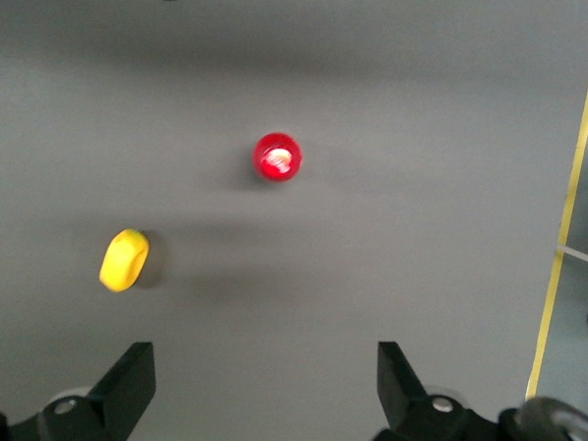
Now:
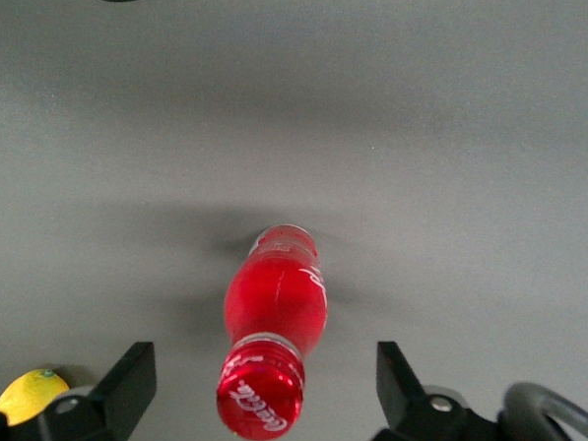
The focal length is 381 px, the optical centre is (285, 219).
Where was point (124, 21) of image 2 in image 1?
[176, 11]
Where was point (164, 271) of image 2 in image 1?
[205, 164]
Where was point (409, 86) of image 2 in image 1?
[346, 47]
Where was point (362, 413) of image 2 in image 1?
[327, 247]
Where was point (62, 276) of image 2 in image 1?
[142, 170]
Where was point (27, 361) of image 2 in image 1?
[121, 226]
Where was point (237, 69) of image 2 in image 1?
[245, 39]
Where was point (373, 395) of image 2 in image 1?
[333, 235]
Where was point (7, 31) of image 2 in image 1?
[104, 18]
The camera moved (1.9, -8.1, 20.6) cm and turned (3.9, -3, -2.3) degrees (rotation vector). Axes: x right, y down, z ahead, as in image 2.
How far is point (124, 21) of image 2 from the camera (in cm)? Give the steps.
In image 1: (176, 11)
Lens distortion: small
With the camera's turn undone = (176, 11) rotated by (-3.9, 3, 2.3) degrees = (208, 42)
Shift in x = 208 − 124 = 84 px
Pixels from centre = 208 − 285 = -77 px
Depth = (focal length × move right − pixels from centre × move ahead) ÷ shift = (381 × 1.9 − (-77) × 20.6) ÷ 84 = (723.9 − (-1586.2)) ÷ 84 = 2310.1 ÷ 84 = 27.5 cm
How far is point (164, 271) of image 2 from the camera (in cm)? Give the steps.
In image 1: (205, 164)
Lens distortion: small
With the camera's turn undone = (205, 164) rotated by (-3.9, 3, 2.3) degrees = (228, 188)
Shift in y = 188 − 271 = -83 px
Pixels from centre = 188 − 219 = -31 px
Depth = (focal length × move down − pixels from centre × move ahead) ÷ shift = (381 × (-8.1) − (-31) × 20.6) ÷ (-83) = (-3086.1 − (-638.6)) ÷ (-83) = -2447.5 ÷ (-83) = 29.5 cm
